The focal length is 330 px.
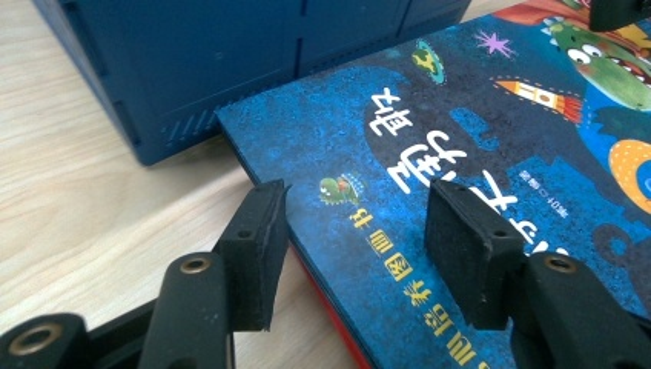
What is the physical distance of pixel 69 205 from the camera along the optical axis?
0.456 ft

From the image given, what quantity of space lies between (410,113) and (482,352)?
3.60 inches

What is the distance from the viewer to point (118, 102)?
0.407ft

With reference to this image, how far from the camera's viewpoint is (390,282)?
0.302 ft

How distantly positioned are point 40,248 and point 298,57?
0.138 m

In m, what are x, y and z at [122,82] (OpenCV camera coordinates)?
(-0.073, -0.037, 0.119)

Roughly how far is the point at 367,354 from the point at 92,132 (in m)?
0.159

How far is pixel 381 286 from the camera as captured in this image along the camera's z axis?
0.298ft

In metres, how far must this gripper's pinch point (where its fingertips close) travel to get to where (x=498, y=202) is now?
0.050

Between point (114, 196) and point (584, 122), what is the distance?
0.218m

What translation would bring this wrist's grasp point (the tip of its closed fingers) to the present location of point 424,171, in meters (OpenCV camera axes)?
(0.026, -0.012, 0.005)

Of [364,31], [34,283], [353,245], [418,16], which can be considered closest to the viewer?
[353,245]

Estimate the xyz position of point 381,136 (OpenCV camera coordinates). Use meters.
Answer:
(0.021, -0.019, 0.127)

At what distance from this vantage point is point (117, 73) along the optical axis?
0.116 m

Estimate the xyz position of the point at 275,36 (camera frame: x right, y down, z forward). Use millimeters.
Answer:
(-22, -66, 148)

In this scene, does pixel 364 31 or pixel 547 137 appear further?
pixel 364 31

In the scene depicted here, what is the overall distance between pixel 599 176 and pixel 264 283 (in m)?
0.141

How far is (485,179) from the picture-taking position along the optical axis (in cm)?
12.2

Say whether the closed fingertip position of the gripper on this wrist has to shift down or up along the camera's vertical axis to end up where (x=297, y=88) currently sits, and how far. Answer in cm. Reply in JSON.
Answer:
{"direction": "up", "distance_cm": 4.7}

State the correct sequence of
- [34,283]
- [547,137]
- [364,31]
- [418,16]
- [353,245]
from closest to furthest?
[353,245] → [34,283] → [547,137] → [364,31] → [418,16]

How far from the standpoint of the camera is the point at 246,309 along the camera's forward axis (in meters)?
0.069

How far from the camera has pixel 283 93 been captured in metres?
0.135

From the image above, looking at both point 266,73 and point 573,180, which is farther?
point 266,73

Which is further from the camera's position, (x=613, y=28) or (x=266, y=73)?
(x=613, y=28)

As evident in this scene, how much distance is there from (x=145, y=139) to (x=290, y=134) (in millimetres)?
70

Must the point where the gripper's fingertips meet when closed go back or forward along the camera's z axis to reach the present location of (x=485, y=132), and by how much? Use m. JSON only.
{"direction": "forward", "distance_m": 0.027}

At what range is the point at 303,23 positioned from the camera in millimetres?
154
